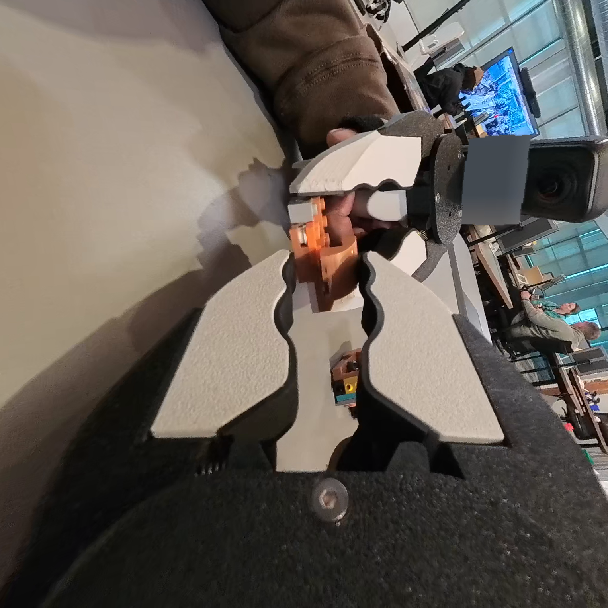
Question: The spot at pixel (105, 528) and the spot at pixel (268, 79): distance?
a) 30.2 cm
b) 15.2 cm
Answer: a) 30.2 cm

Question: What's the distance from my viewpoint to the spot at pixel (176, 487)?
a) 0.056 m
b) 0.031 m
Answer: a) 0.056 m

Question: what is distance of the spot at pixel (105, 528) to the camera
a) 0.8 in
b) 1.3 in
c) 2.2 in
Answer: c) 2.2 in

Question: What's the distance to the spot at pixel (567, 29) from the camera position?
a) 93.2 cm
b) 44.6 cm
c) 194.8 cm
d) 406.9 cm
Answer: d) 406.9 cm

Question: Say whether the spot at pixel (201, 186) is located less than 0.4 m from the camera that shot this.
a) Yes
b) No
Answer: a) Yes

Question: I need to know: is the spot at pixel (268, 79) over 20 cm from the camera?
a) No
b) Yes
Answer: b) Yes

